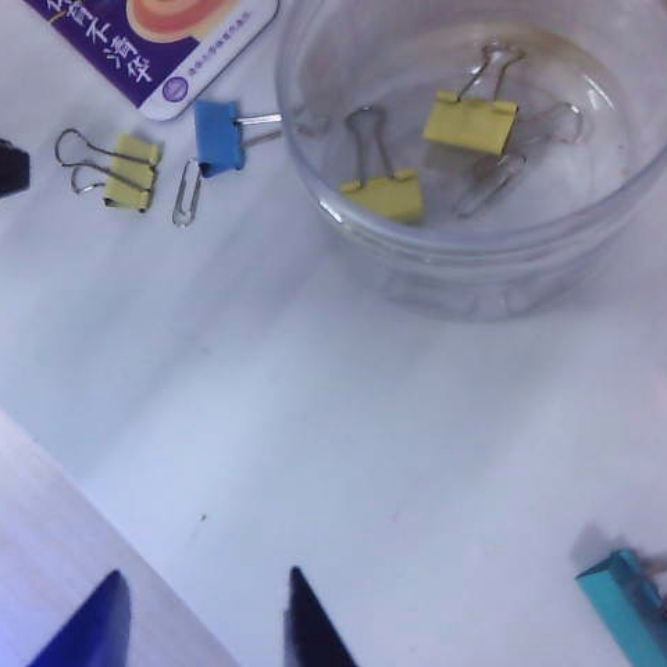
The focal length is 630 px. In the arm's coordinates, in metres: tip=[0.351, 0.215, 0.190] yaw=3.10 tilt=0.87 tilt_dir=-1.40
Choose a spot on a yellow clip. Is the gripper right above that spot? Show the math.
Yellow clip: pixel (474, 124)
Spot straight below the gripper: (326, 550)
Error right in the image ≈ 0.051 m
Error up in the image ≈ 0.128 m
Image right, in the arm's axes = (cos(yaw), sin(yaw)) = (cos(3.10), sin(3.10)) = (-0.999, 0.042)
Image up, in the arm's axes = (-sin(yaw), cos(yaw)) = (-0.042, -0.999)
Move = error right × image right + error up × image up = 0.051 × (-0.999, 0.042) + 0.128 × (-0.042, -0.999) = (-0.056, -0.126) m
Target = tip + move = (0.351, 0.215) + (-0.056, -0.126) = (0.295, 0.089) m
Distance to move = √((-0.056)² + (-0.126)²) = 0.138 m
Lined up (within 0.02 m)? 0.138 ≥ 0.02, so no
